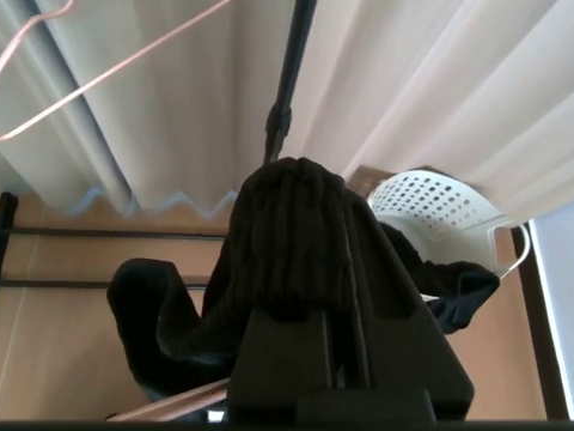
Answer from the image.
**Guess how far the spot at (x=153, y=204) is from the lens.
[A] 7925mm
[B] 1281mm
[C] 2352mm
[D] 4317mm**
[B] 1281mm

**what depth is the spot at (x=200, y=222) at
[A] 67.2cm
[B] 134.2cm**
[B] 134.2cm

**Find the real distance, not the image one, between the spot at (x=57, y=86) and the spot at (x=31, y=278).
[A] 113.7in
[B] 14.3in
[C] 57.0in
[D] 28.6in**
[D] 28.6in

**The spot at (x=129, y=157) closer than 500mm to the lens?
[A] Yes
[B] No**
[B] No

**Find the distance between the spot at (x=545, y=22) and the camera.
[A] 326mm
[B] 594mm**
[B] 594mm

